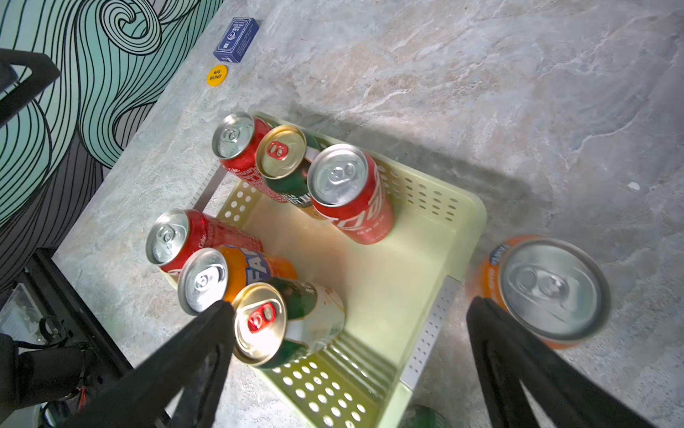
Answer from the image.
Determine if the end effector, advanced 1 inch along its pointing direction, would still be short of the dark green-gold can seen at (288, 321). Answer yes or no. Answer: Yes.
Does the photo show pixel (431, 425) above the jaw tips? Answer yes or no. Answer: No.
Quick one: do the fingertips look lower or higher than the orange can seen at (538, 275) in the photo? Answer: Lower.
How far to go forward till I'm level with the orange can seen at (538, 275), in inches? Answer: Approximately 2.1 inches.
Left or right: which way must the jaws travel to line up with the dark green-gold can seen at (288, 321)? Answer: Left.
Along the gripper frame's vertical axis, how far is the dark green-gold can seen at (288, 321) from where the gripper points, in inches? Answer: Down 2.4 inches.
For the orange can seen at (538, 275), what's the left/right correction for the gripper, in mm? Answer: Right 110 millimeters.
